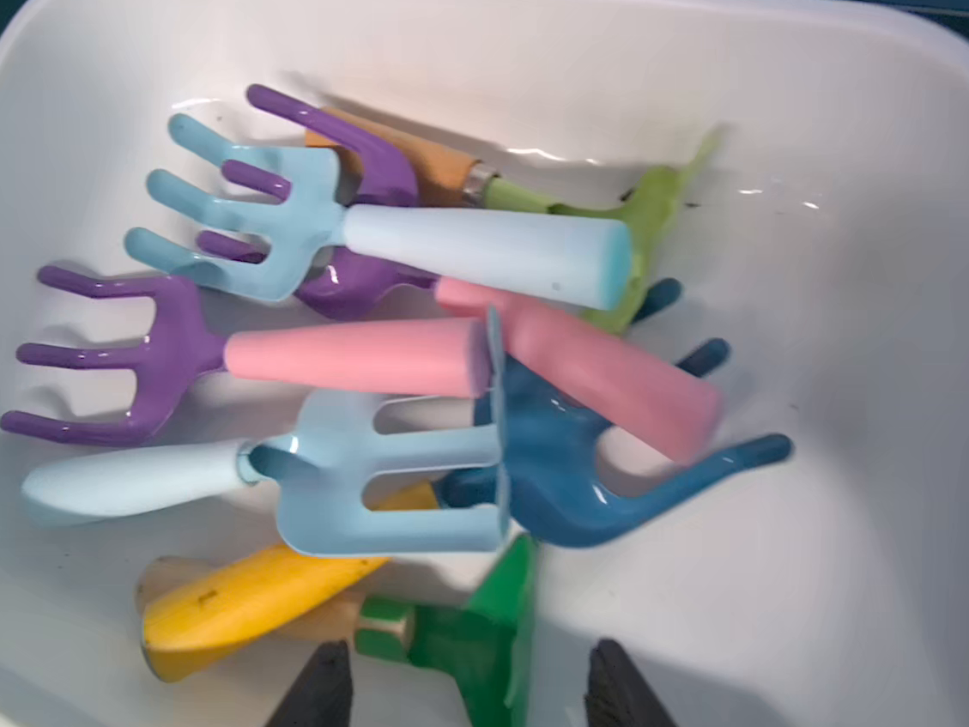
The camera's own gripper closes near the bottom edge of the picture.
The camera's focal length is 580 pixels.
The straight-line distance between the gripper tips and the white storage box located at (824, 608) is 0.136m.
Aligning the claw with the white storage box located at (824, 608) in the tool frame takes 0.111m to the right and 0.049m down.
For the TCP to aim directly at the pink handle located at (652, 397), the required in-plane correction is 0.060m to the right and 0.002m up.
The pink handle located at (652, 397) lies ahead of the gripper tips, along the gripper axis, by 0.092m.
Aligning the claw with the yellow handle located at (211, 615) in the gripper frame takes 0.077m to the left and 0.058m down.
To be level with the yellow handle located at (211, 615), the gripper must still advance 0.067m.
